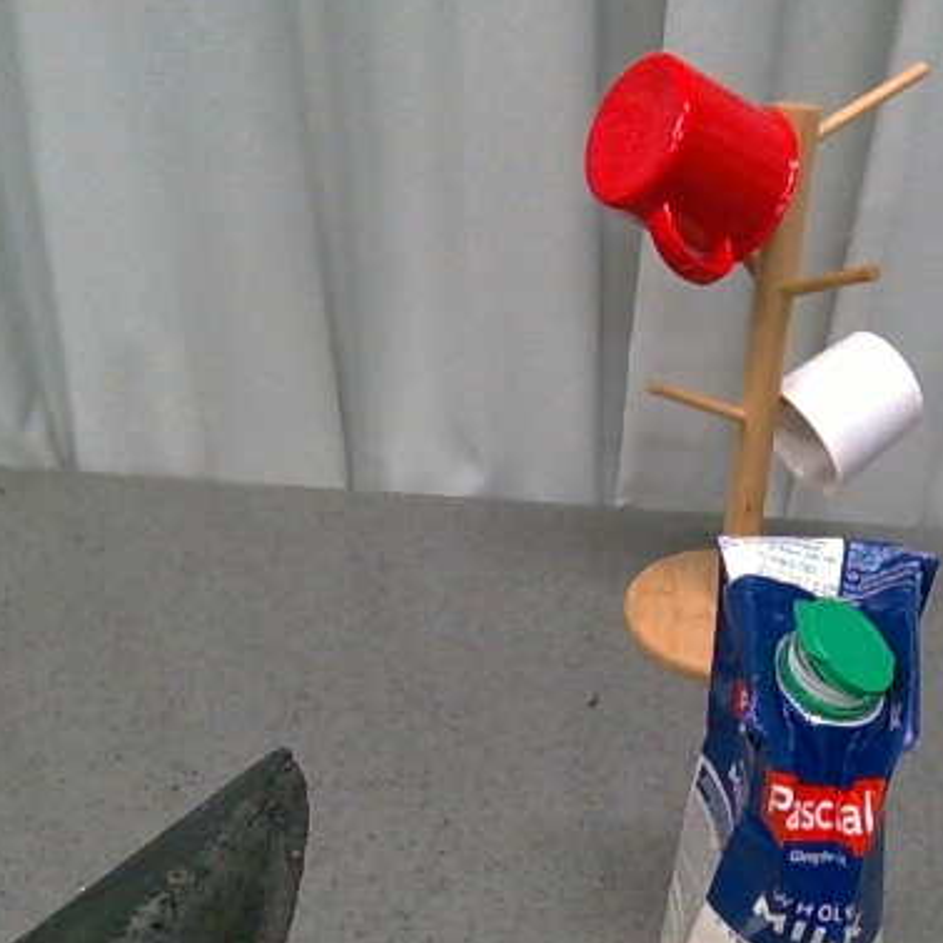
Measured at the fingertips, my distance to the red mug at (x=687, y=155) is 36.8 centimetres.
